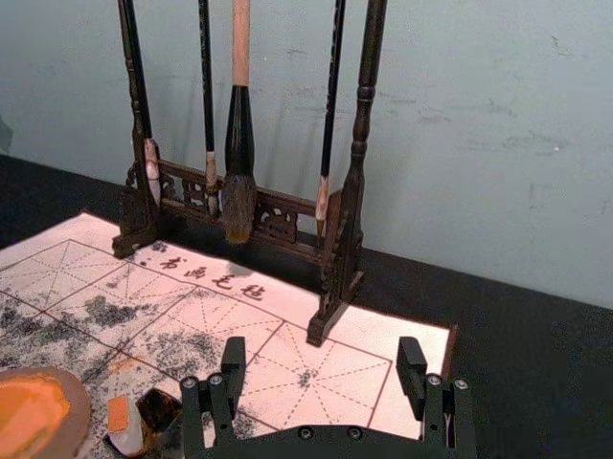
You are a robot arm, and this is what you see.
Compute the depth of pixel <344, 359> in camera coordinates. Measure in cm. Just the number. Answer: 30.9
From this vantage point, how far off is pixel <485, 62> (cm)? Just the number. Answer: 34.8
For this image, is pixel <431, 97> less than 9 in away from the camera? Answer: Nope.
